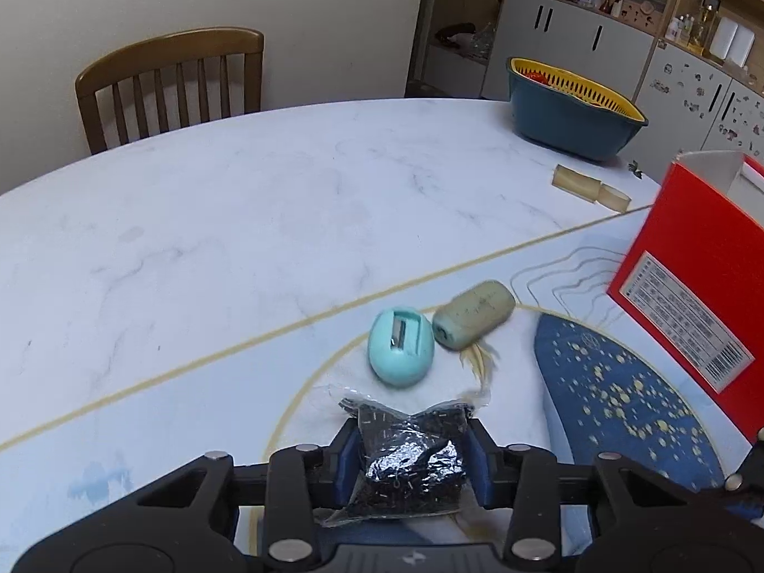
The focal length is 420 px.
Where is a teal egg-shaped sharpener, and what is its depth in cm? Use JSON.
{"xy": [401, 348], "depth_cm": 18.5}
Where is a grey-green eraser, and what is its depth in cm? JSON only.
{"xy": [476, 315], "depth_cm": 21.3}
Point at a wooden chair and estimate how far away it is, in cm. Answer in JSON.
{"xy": [179, 51], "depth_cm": 66.3}
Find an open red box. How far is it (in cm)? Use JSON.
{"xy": [749, 304], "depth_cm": 18.2}
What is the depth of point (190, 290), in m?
0.213
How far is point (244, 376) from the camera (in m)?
0.184
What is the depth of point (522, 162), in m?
0.390
